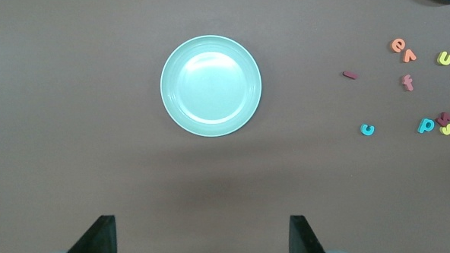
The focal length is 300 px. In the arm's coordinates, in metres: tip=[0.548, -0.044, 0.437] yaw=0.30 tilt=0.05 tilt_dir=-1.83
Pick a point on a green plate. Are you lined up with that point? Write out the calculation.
Green plate: at (210, 78)
Where the gripper would land: (223, 112)
Offset right in the picture: about -0.025 m
Offset up in the picture: about 0.067 m
Picture right, in the arm's axes = (cos(yaw), sin(yaw)) = (cos(0.30), sin(0.30)) = (0.955, 0.296)
Picture up, in the arm's axes = (-sin(yaw), cos(yaw)) = (-0.296, 0.955)
Move = offset right * picture right + offset up * picture up = -0.025 * (0.955, 0.296) + 0.067 * (-0.296, 0.955) = (-0.044, 0.057) m
Target = tip + move = (0.548, -0.044) + (-0.044, 0.057) = (0.504, 0.013) m
Distance to move = sqrt((-0.044)^2 + 0.057^2) = 0.072 m
Lined up (within 0.02 m)? 0.072 >= 0.02, so no
